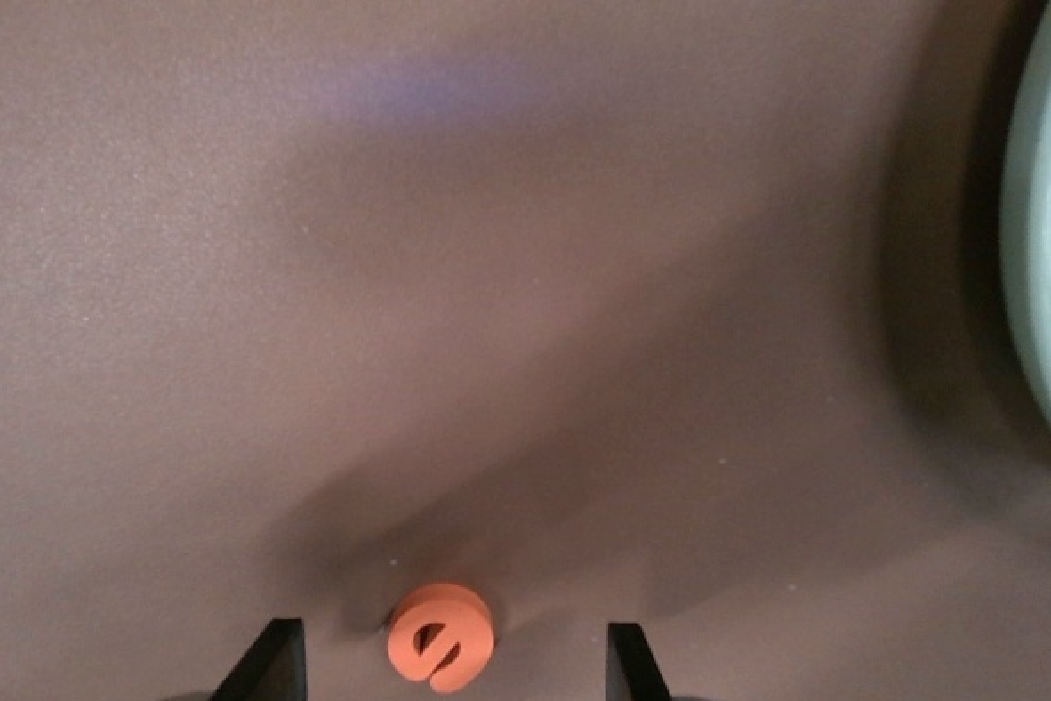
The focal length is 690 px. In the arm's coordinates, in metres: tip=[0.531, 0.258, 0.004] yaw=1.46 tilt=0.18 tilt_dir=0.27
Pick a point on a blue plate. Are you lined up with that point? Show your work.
Blue plate: at (1037, 175)
Where the gripper would land: (460, 642)
Gap right in the picture ~ 0.107 m
Gap up in the picture ~ 0.106 m
Picture right, in the arm's axes = (cos(yaw), sin(yaw)) = (cos(1.46), sin(1.46)) = (0.111, 0.994)
Picture up, in the arm's axes = (-sin(yaw), cos(yaw)) = (-0.994, 0.111)
Move = gap right * picture right + gap up * picture up = 0.107 * (0.111, 0.994) + 0.106 * (-0.994, 0.111) = (-0.093, 0.118) m
Target = tip + move = (0.531, 0.258) + (-0.093, 0.118) = (0.438, 0.376) m
Length of the move = sqrt((-0.093)**2 + 0.118**2) = 0.150 m
Lined up (within 0.02 m)? 0.150 >= 0.02, so no
